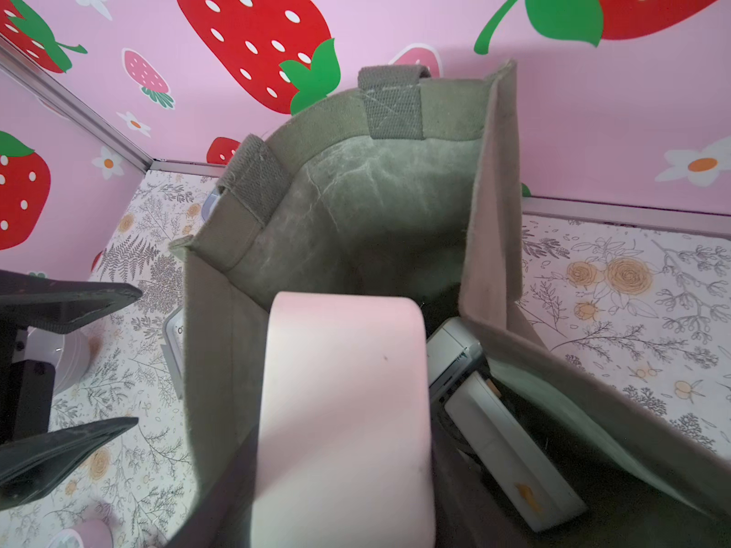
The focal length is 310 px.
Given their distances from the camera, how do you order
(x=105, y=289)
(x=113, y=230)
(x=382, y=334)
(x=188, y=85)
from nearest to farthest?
(x=382, y=334) < (x=105, y=289) < (x=188, y=85) < (x=113, y=230)

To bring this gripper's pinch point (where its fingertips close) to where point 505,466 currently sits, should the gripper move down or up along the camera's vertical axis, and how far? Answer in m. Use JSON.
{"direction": "down", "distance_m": 0.076}

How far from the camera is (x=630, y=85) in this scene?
0.883 feet

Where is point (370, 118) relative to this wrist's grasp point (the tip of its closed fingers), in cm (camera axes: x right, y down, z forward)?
(0.8, -13.0, 7.5)

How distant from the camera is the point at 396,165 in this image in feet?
0.636

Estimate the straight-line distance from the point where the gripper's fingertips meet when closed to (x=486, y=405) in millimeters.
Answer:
172

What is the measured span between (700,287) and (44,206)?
975 millimetres

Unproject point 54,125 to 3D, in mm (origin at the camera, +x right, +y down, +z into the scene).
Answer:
(-587, -260, 536)

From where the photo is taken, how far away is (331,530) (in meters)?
0.074

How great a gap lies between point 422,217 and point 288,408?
0.177 meters

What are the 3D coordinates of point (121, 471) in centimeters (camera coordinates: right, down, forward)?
(-34.9, 26.3, 42.1)

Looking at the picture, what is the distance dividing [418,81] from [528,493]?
0.251 meters

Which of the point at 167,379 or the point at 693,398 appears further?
the point at 167,379

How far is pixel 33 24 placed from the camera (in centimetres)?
40.4

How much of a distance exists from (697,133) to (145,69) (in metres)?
0.651

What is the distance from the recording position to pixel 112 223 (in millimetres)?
657

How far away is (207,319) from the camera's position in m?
0.148

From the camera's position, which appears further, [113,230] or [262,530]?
[113,230]

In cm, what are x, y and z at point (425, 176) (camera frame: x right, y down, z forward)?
(3.7, -5.8, 19.6)

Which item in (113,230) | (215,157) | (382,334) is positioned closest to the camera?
(382,334)

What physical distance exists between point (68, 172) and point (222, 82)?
428 mm

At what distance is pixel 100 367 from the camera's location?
0.496m

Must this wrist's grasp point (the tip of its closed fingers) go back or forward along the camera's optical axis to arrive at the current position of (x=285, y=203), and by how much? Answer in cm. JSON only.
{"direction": "forward", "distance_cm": 10.2}

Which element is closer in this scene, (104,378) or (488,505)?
(488,505)

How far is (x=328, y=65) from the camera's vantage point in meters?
0.336

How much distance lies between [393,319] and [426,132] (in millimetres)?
122

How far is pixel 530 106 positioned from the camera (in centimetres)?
31.0
